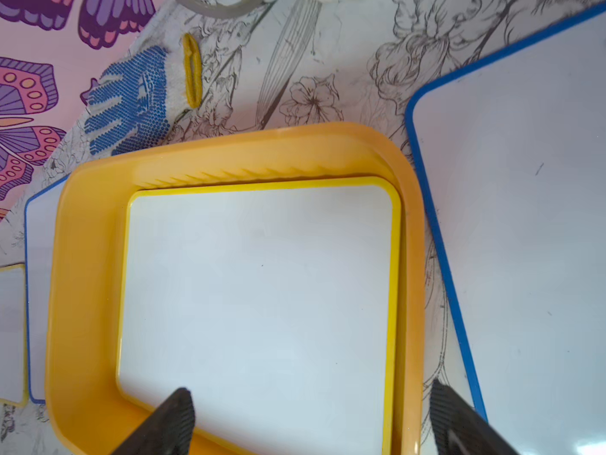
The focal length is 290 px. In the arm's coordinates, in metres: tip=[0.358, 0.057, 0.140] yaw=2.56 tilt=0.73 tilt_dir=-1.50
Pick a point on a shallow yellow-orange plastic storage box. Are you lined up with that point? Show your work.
Shallow yellow-orange plastic storage box: at (81, 300)
Going straight down, the gripper lands at: (392, 338)
Gap right in the picture ≈ -0.316 m
Gap up in the picture ≈ 0.010 m
Picture right, in the arm's axes = (cos(yaw), sin(yaw)) = (cos(2.56), sin(2.56)) = (-0.836, 0.549)
Picture up, in the arm's axes = (-sin(yaw), cos(yaw)) = (-0.549, -0.836)
Move = gap right · picture right + gap up · picture up = -0.316 · (-0.836, 0.549) + 0.010 · (-0.549, -0.836) = (0.259, -0.182) m
Target = tip + move = (0.358, 0.057) + (0.259, -0.182) = (0.617, -0.125) m
Length of the move = √(0.259² + (-0.182)²) = 0.317 m
Lined up (within 0.02 m)? 0.317 ≥ 0.02, so no
